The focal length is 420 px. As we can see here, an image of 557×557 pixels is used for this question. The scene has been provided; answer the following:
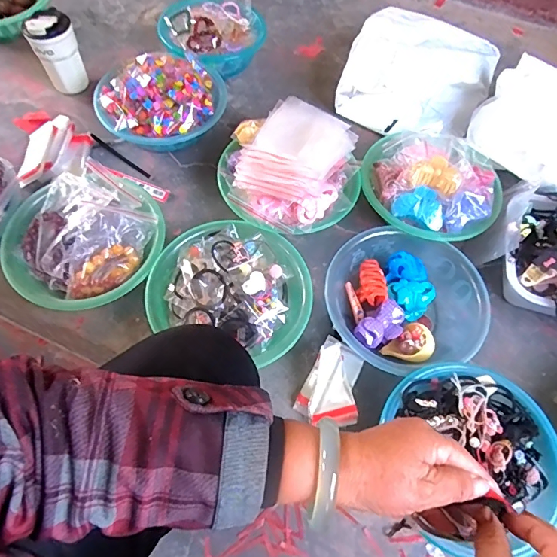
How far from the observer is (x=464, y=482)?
29.5 cm

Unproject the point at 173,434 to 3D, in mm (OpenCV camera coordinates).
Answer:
(-68, 102, 275)

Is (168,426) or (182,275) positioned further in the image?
(182,275)

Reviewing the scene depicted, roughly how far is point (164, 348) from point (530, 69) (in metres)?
0.832

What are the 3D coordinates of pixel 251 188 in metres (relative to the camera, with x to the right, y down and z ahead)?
(-0.043, -0.140, 0.657)

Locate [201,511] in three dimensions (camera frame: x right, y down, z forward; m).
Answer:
(-0.052, 0.155, 0.283)

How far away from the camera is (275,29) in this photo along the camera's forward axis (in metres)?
0.995

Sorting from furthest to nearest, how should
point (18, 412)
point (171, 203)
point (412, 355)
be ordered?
point (171, 203), point (412, 355), point (18, 412)

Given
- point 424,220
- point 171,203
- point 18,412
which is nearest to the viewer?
point 18,412

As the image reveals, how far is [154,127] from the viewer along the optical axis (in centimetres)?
74.2

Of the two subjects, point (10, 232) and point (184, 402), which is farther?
point (10, 232)

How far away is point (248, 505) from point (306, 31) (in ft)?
3.455

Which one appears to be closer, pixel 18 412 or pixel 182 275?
pixel 18 412

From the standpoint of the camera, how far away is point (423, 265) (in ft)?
2.279

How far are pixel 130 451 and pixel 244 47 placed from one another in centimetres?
83.4

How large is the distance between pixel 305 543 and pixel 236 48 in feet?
3.034

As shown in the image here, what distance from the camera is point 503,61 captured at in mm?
1015

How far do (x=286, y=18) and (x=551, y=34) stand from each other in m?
0.679

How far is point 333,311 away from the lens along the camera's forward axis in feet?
2.096

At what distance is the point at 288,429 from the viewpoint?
300mm

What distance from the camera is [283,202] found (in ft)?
2.185

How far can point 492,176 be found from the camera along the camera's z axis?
28.43 inches

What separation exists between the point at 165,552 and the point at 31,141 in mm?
771
